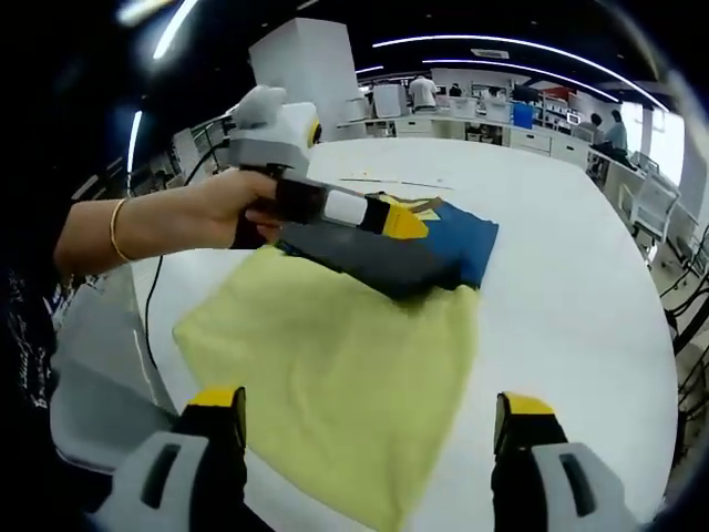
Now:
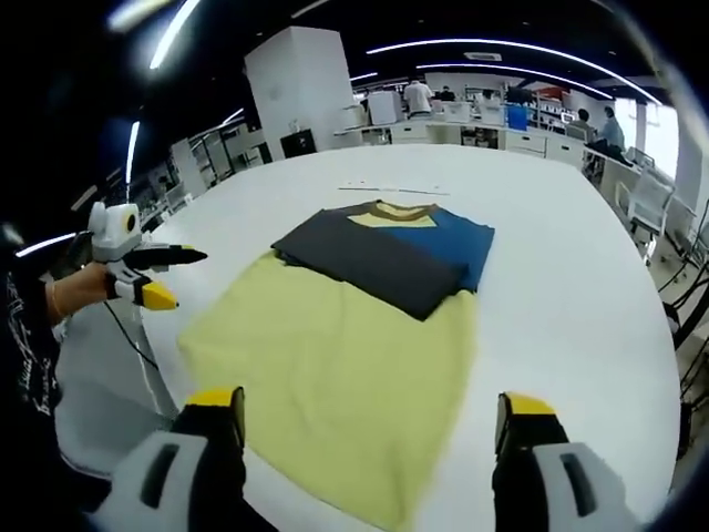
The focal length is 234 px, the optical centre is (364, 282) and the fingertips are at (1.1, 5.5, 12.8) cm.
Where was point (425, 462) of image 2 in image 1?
[422, 463]
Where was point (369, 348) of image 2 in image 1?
[367, 343]
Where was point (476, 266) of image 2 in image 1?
[480, 261]
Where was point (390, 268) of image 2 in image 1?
[391, 261]
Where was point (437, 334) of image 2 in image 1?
[437, 330]
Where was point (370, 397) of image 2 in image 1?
[367, 394]
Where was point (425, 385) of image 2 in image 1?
[423, 382]
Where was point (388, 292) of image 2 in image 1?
[388, 284]
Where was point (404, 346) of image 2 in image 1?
[404, 342]
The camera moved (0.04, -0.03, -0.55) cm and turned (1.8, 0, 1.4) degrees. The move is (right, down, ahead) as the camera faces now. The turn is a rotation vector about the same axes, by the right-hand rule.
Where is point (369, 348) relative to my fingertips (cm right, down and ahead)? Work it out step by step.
Same point in image 1: (367, 343)
Lens distortion: small
Without the rotation = (367, 343) rotated by (-1.8, 0, -1.4) degrees = (369, 351)
Disparity in y = 351 - 348 = 3 px, too small to triangulate
Depth ≈ 21.4 cm
Right of the camera ≈ 0.4 cm
Down from the camera ≈ 6.2 cm
Offset = (right, down, depth) - fingertips = (0.4, 6.2, 21.4) - (1.1, 5.5, 12.8) = (-0.7, 0.7, 8.6) cm
Would the fingertips close on that exact spot? no
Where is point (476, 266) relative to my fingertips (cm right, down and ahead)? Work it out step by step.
Same point in image 1: (480, 261)
Lens distortion: small
Without the rotation = (480, 261) rotated by (-1.8, 0, -1.4) degrees = (479, 266)
Disparity in x = 479 - 476 = 3 px, too small to triangulate
Depth ≈ 25.6 cm
Right of the camera ≈ 13.4 cm
Down from the camera ≈ -1.9 cm
Offset = (right, down, depth) - fingertips = (13.4, -1.9, 25.6) - (1.1, 5.5, 12.8) = (12.3, -7.4, 12.8) cm
Would the fingertips close on that exact spot? no
